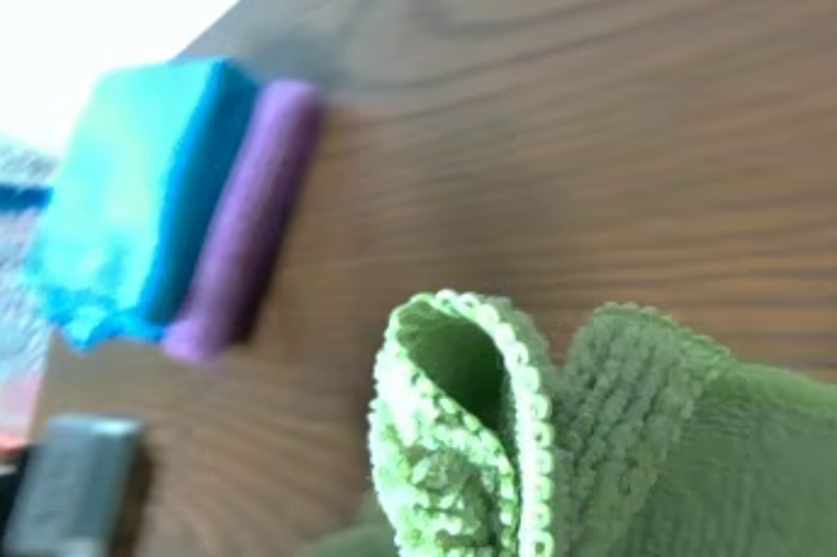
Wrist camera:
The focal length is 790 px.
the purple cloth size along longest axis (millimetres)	141
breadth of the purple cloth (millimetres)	32
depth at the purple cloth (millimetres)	376
